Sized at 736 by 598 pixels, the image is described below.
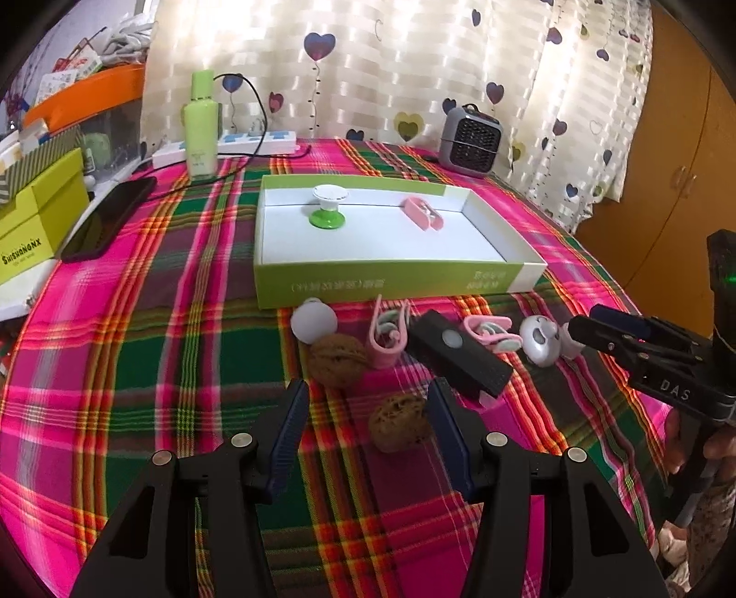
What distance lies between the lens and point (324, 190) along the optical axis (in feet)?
0.765

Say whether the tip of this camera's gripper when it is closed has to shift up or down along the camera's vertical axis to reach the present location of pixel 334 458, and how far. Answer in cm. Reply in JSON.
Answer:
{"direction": "down", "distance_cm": 3.3}

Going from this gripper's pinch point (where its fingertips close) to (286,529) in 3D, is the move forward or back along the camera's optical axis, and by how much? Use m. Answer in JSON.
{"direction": "back", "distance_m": 0.038}

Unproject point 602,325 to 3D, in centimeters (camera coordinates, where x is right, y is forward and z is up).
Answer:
(15.2, 13.7, -0.9)

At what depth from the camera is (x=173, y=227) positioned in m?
0.220

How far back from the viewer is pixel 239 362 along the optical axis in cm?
14.5

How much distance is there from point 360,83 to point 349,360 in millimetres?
582

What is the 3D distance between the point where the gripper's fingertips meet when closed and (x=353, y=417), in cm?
2.0

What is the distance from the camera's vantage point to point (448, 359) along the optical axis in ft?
0.480

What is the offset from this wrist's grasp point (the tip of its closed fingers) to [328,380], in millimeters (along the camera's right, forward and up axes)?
(-19, 4, 2)

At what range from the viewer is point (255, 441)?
0.238 ft

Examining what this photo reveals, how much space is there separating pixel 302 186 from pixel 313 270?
0.142 meters

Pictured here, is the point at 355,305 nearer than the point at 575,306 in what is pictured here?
Yes

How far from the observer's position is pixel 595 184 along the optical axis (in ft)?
2.215

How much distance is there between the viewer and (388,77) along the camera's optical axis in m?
0.454

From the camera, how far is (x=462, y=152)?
43.8 centimetres

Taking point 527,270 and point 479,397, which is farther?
point 527,270

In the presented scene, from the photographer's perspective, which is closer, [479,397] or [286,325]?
[479,397]

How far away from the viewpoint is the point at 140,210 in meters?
0.231

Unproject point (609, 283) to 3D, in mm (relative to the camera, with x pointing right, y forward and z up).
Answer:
(369, 314, 45)

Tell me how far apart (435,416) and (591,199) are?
109.9 cm

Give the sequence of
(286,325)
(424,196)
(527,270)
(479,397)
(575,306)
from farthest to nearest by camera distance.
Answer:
(424,196)
(575,306)
(527,270)
(286,325)
(479,397)

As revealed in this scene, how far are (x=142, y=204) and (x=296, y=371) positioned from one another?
0.300m

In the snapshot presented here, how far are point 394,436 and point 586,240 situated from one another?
1164 millimetres

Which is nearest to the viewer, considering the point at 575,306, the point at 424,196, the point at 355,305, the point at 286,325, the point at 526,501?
the point at 526,501

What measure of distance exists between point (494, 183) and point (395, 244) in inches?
15.65

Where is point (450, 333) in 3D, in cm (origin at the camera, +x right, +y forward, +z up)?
(4.8, 15.9, -1.2)
